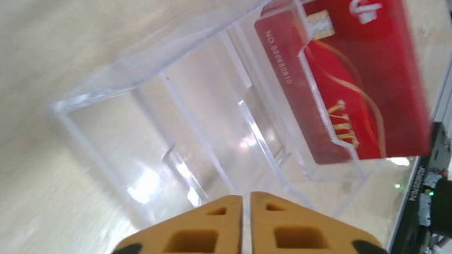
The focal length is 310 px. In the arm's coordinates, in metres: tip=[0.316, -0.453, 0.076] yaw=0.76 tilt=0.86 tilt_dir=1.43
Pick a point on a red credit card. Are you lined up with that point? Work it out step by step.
Red credit card: at (359, 57)
Spot straight below the gripper: (154, 172)
Error right in the picture ≈ 0.054 m
Error up in the picture ≈ 0.051 m
Picture right, in the arm's axes = (cos(yaw), sin(yaw)) = (cos(0.76), sin(0.76)) = (0.725, 0.689)
Picture up, in the arm's axes = (-sin(yaw), cos(yaw)) = (-0.689, 0.725)
Move = error right · picture right + error up · picture up = 0.054 · (0.725, 0.689) + 0.051 · (-0.689, 0.725) = (0.004, 0.074) m
New position = tip + move = (0.316, -0.453) + (0.004, 0.074) = (0.320, -0.379) m
Distance to move = √(0.004² + 0.074²) = 0.074 m
Lined up (within 0.02 m)? 0.074 ≥ 0.02, so no
